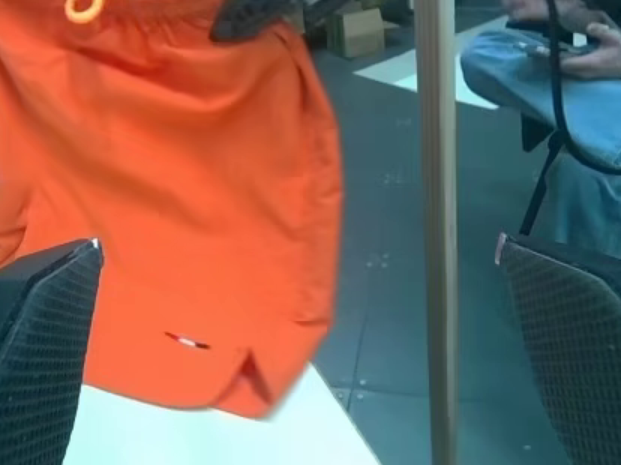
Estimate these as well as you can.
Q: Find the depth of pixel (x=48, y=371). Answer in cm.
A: 7.6
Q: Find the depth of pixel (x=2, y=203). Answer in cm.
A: 41.5
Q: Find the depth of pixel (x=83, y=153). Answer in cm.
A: 40.4
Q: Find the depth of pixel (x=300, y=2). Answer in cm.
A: 33.4
